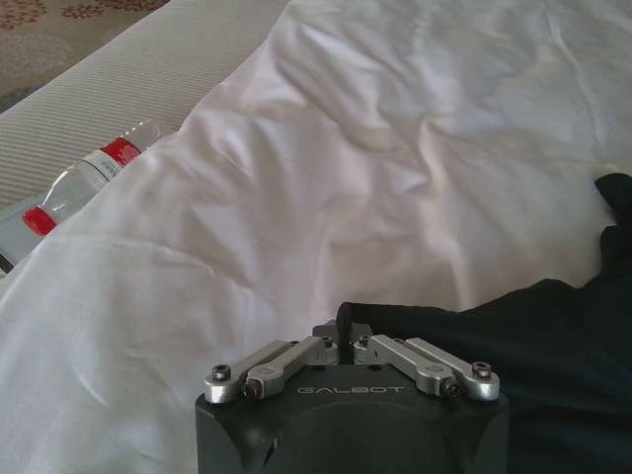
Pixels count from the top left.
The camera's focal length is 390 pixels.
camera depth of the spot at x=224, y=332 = 22 centimetres
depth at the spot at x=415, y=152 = 35 centimetres
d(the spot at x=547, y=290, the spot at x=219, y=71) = 74 centimetres
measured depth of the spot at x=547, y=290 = 25 centimetres
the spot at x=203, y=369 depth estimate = 20 centimetres
